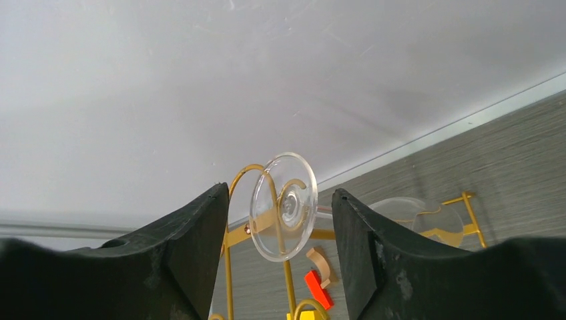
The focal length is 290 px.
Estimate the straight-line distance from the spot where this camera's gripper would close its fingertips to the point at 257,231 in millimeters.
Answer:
65

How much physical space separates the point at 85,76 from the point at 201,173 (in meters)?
0.265

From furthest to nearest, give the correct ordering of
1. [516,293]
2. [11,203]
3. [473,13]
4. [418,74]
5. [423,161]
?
[11,203], [423,161], [418,74], [473,13], [516,293]

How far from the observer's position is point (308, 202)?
0.179m

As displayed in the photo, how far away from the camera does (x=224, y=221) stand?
0.140 meters

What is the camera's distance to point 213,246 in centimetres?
11.9

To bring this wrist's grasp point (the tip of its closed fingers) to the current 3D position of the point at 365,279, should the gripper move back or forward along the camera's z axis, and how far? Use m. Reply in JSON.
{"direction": "back", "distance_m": 0.061}

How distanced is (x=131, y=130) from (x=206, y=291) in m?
0.349

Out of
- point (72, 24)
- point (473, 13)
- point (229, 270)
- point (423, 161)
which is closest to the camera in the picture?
point (72, 24)

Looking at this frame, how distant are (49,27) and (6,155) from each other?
11.22 inches

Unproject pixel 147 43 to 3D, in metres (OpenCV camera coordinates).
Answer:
(-0.131, -0.112, 0.274)

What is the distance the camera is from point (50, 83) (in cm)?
30.6

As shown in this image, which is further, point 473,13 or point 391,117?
point 391,117

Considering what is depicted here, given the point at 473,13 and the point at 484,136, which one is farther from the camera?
the point at 484,136

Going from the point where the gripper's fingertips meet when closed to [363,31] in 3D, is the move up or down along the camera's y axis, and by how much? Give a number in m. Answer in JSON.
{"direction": "up", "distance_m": 0.146}

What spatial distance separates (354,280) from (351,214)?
2.3 centimetres

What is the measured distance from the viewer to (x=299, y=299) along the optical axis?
59.8 cm

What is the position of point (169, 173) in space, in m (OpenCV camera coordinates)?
(-0.211, 0.023, 0.526)

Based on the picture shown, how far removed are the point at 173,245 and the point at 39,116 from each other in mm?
392

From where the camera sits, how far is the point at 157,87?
1.072ft

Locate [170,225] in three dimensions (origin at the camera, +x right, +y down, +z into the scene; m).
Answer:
(-0.037, 0.021, 0.092)

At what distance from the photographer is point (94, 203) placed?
24.48 inches

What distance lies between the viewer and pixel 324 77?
1.119ft

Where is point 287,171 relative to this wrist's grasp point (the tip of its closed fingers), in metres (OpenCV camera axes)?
(0.005, -0.009, 0.051)

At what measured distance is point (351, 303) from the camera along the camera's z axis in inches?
4.22

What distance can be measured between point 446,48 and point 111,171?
0.531 m

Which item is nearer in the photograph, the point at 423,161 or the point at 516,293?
the point at 516,293
